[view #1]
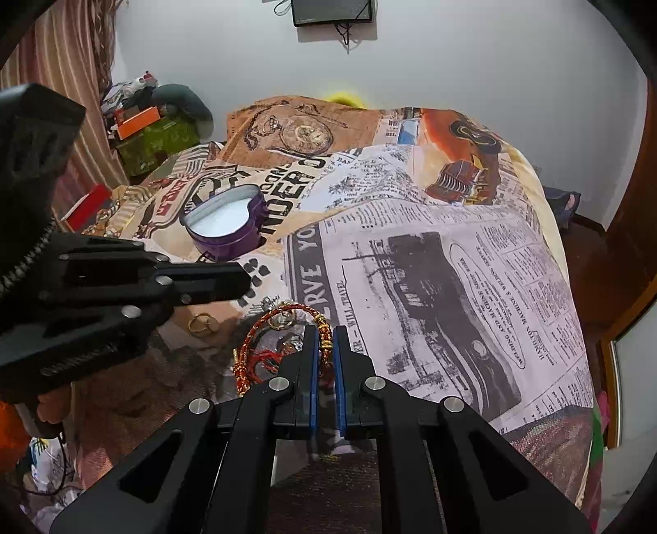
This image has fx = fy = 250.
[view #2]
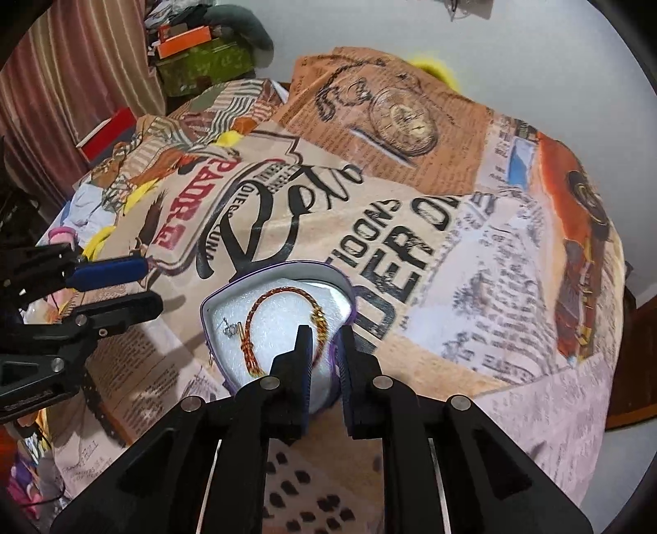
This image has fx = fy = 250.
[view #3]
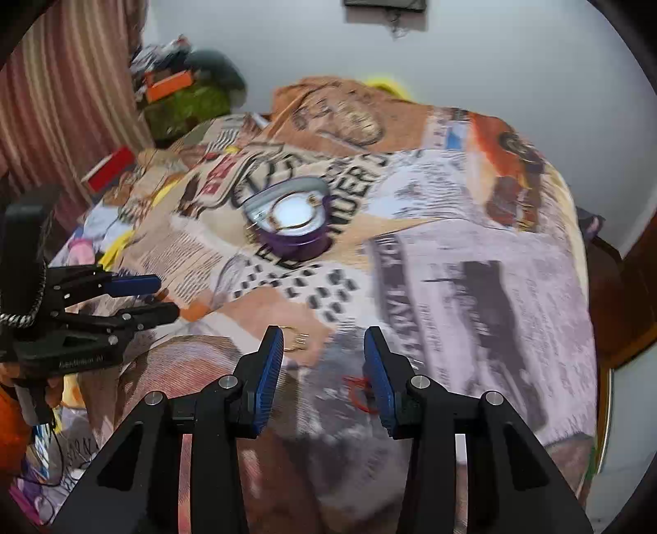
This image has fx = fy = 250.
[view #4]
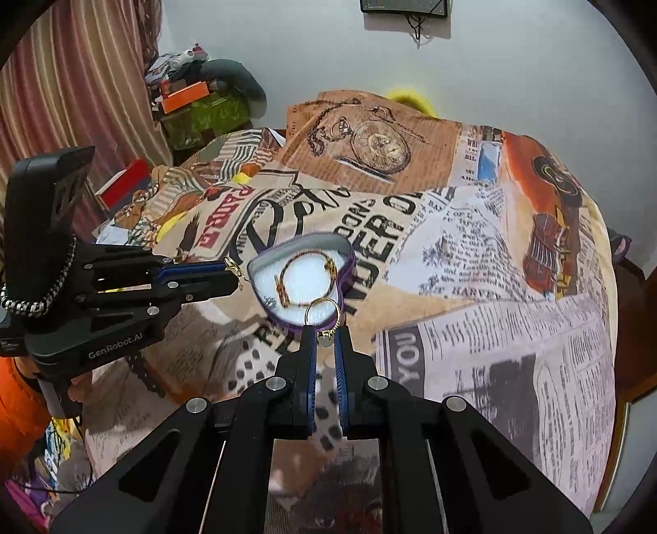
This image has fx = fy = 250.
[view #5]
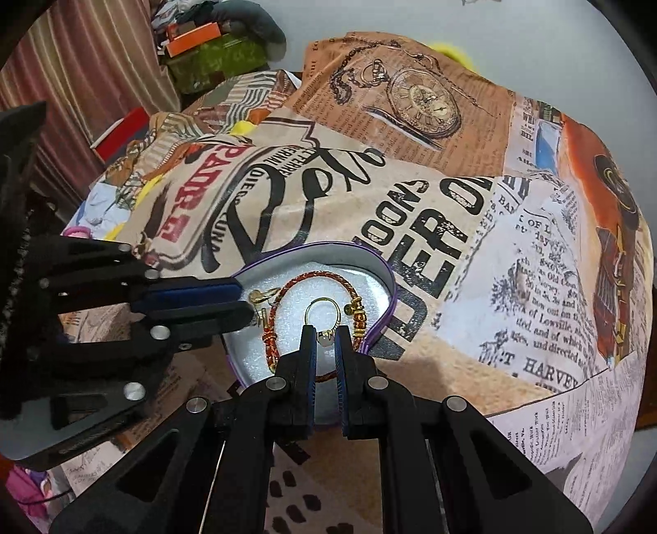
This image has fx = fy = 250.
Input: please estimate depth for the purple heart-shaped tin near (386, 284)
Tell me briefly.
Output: Roughly 13.6 centimetres from the viewpoint.
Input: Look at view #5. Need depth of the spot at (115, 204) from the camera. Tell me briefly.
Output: The spot at (115, 204) sits about 48.5 centimetres away.
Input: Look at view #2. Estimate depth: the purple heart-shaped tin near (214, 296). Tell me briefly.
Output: Maybe 15.9 centimetres.
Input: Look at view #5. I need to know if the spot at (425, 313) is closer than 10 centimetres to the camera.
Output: no
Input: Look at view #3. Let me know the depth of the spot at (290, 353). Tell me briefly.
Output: The spot at (290, 353) sits about 15.9 centimetres away.
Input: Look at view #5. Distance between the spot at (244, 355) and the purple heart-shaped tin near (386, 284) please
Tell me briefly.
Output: The distance is about 8.7 centimetres.
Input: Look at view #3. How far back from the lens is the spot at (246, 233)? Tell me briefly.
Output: It's 28.5 centimetres away.
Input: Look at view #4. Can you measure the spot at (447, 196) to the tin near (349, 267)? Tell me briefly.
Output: roughly 19.5 centimetres
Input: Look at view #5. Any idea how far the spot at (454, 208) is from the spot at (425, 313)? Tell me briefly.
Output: It's about 8.7 centimetres.
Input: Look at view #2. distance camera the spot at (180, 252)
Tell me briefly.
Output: The depth is 19.8 centimetres.
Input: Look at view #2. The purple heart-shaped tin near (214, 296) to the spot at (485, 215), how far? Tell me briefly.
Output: About 26.5 centimetres apart.
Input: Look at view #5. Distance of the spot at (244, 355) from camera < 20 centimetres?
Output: yes
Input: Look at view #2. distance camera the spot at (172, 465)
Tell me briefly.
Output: About 4.1 centimetres.
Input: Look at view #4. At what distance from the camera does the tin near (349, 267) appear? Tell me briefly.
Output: I'd estimate 22.8 centimetres.
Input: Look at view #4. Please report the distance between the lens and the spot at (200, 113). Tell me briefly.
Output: 113.3 centimetres.
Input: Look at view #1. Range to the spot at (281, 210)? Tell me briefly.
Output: It's 30.5 centimetres away.
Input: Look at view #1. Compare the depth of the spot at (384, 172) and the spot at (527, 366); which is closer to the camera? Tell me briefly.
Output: It's the spot at (527, 366).
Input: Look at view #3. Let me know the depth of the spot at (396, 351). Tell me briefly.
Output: Looks like 15.7 centimetres.
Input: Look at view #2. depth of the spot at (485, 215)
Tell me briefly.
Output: About 22.3 centimetres from the camera.
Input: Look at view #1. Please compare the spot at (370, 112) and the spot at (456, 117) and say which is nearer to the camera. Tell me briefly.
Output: The spot at (456, 117) is in front.
